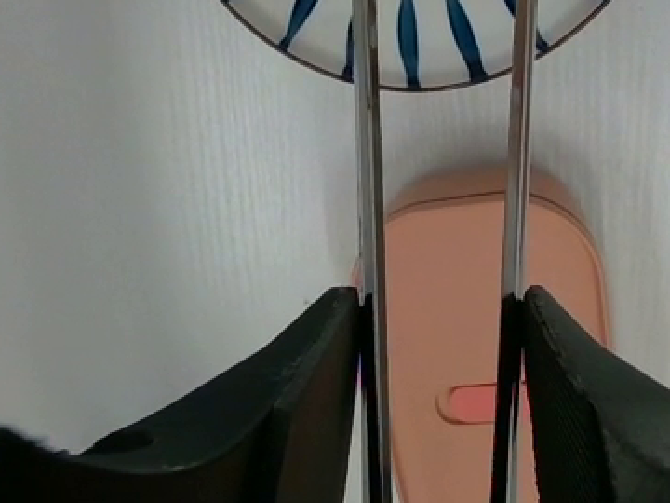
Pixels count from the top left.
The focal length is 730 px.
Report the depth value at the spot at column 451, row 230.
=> 28.2 centimetres
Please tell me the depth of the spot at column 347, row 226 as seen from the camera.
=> 34.5 centimetres
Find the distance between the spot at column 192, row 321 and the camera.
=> 38.6 centimetres
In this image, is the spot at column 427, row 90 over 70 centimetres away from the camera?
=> no
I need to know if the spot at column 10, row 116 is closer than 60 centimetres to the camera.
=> yes
